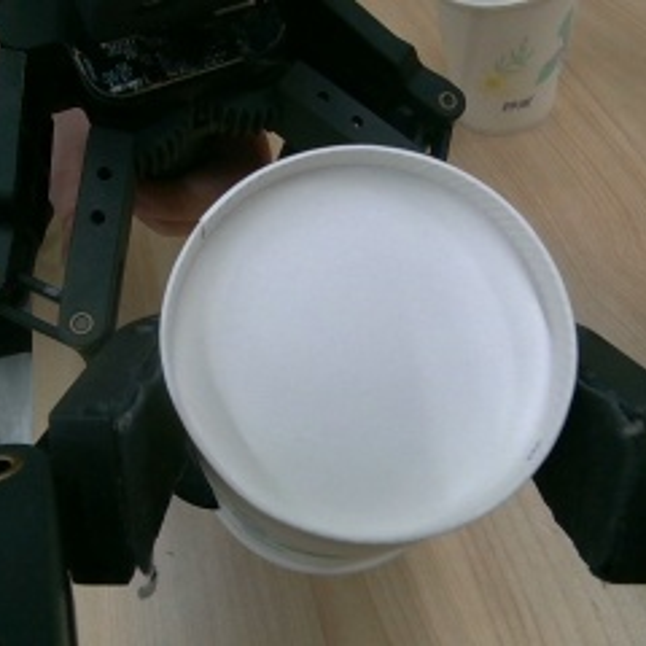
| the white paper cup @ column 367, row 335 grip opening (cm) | 5 |
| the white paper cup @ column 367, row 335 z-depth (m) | 0.08 |
